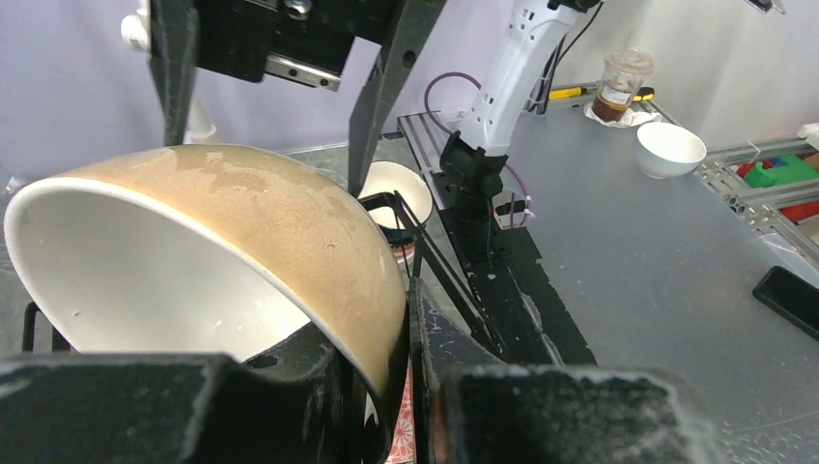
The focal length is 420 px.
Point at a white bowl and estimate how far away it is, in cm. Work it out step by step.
Position in the image: (669, 149)
Edge pixels: (637, 153), (703, 143)
Size in pixels = √((703 − 637)² + (153 − 143)²) = 67 px
Physical size ≈ 11.2 cm
Depth = focal length × physical size ÷ size in pixels = 420 × 11.2 ÷ 67 = 70.2 cm
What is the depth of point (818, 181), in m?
0.765
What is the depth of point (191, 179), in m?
0.092
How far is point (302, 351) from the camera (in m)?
0.082
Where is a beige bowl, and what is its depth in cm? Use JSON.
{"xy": [191, 246], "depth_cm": 15.8}
